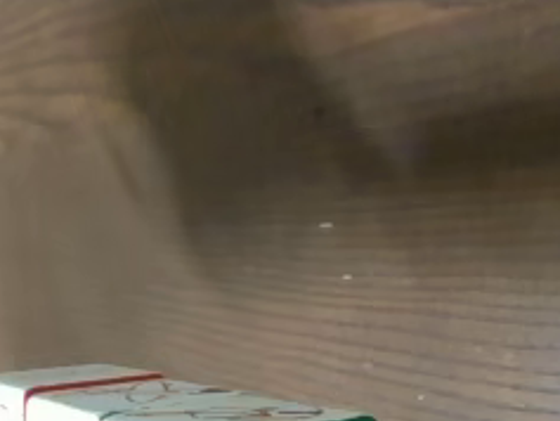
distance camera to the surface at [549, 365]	7in
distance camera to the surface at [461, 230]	8in
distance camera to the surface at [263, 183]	10in
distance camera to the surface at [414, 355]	8in
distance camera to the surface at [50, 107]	16in
